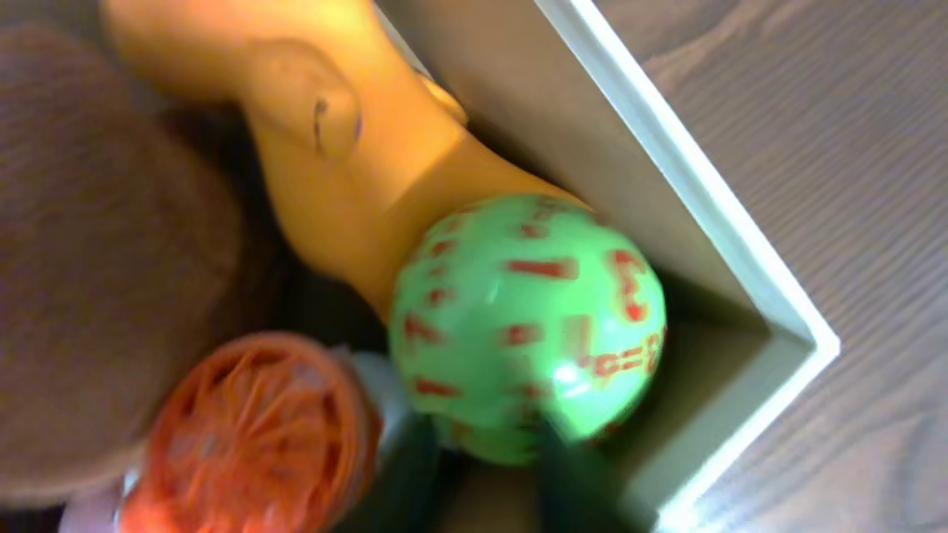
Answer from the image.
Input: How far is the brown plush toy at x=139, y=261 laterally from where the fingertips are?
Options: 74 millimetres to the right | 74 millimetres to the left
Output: 74 millimetres to the left
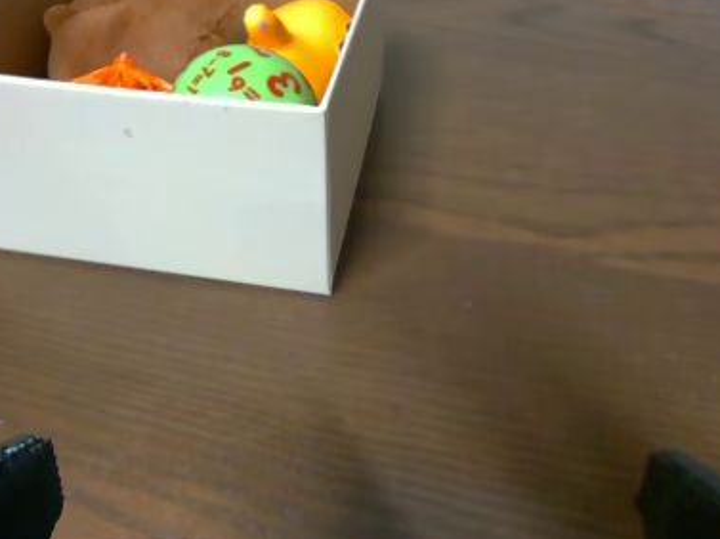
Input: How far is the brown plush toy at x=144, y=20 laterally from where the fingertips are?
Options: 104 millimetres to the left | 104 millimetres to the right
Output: 104 millimetres to the left
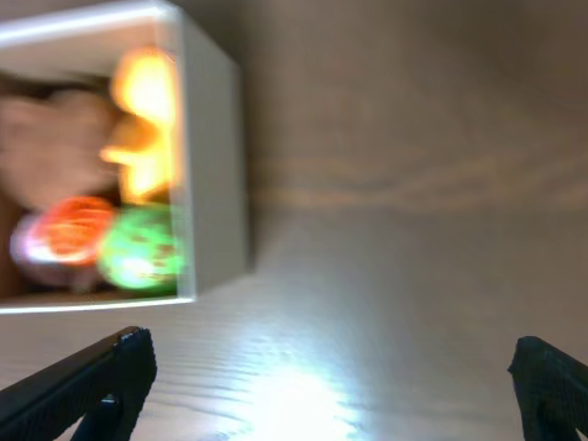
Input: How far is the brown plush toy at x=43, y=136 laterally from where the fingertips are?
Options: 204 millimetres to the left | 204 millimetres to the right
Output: 204 millimetres to the left
